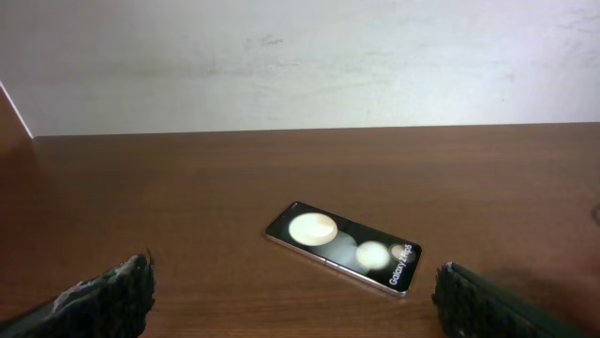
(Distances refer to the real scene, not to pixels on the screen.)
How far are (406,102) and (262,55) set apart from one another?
11.44 inches

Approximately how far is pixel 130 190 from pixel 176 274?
7.87 inches

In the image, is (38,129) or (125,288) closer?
(125,288)

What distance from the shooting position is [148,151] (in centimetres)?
55.7

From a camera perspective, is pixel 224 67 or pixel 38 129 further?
pixel 38 129

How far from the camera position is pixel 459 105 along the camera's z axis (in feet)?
1.972

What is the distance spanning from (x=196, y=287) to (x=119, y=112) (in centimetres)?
46.3

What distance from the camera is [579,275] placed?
0.974 feet

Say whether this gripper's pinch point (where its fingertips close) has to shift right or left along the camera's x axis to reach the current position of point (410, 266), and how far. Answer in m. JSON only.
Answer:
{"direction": "right", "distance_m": 0.111}

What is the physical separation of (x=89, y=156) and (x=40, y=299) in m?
0.326

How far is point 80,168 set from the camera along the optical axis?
508 mm

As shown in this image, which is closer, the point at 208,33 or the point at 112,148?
the point at 208,33

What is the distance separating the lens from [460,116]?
0.614 metres

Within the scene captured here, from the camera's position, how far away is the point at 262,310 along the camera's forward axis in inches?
10.85

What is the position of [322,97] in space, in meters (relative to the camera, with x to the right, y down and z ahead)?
(0.042, -0.141, 0.593)

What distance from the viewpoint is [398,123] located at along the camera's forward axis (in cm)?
62.1

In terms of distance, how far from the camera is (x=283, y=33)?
53.4 cm

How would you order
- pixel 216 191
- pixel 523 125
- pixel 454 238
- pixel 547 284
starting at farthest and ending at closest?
1. pixel 523 125
2. pixel 216 191
3. pixel 454 238
4. pixel 547 284

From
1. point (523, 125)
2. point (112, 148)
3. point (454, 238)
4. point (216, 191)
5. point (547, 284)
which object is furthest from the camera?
point (523, 125)

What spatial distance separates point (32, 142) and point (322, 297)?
26.47 inches

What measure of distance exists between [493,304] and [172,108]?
62.8 centimetres

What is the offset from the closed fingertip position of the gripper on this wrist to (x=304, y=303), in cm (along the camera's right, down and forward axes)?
(0.4, 9.0, 18.5)

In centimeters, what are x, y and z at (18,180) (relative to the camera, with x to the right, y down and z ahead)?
(-45.1, 1.8, 48.1)

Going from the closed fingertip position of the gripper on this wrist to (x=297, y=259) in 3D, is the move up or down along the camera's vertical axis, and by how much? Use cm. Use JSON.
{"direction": "down", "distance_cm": 6.3}

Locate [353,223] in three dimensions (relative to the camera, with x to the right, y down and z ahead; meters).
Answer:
(0.064, 0.065, 0.365)

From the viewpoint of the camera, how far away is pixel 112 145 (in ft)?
1.905

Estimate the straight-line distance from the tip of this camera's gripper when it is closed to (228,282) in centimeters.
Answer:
23.4
